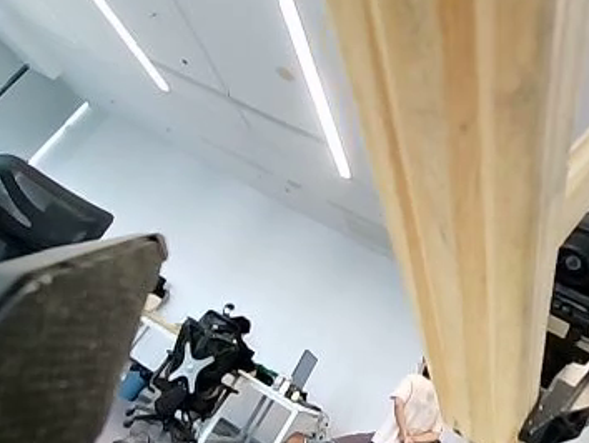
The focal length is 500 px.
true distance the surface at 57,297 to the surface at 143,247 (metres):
0.02
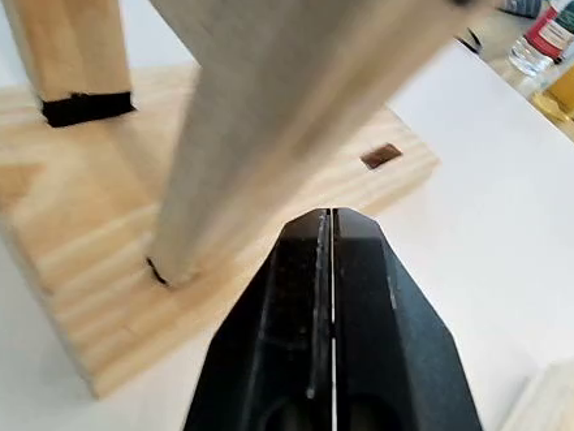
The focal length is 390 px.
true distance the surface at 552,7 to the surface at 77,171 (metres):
0.62
